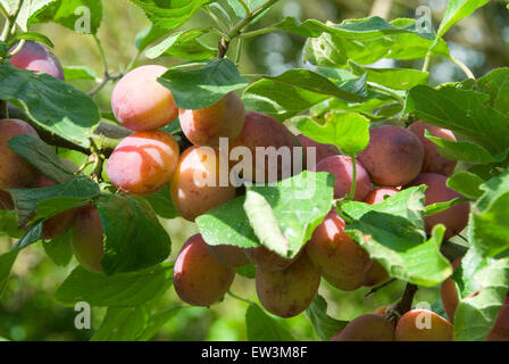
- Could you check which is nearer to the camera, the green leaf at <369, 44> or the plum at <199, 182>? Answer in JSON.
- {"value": "plum"}
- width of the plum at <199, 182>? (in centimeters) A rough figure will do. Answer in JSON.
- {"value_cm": 4}
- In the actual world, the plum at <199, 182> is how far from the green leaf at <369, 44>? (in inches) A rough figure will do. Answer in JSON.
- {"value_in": 7}
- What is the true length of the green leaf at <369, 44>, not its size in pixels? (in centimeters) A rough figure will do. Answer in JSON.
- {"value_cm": 9}
